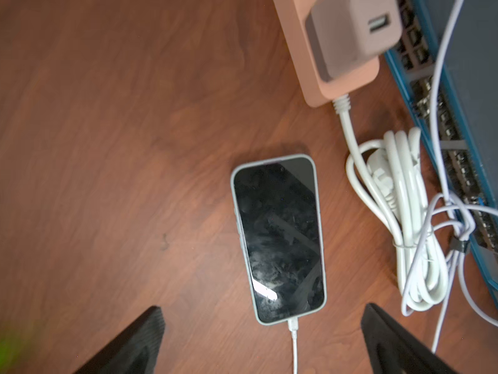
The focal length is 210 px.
For a straight-on approach to the phone at (274, 186), shift the end effector 0.8 centimetres right and 0.8 centimetres up.
Moving straight along its axis, the tool tip reaches the level of the phone at (274, 186) after 10.3 centimetres.
